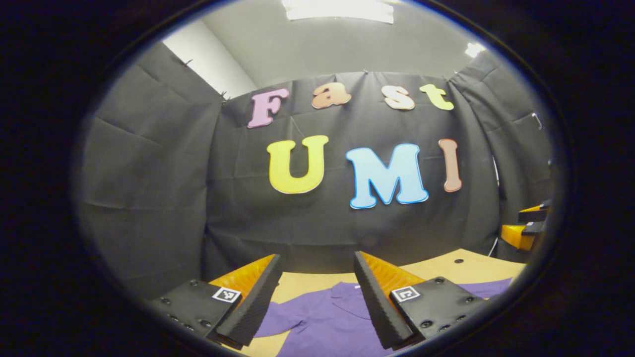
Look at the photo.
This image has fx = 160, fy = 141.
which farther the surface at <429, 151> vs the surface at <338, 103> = surface at <338, 103>
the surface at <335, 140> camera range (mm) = 721
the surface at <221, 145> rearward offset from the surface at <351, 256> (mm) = 272
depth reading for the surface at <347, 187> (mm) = 681
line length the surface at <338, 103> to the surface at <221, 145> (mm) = 805
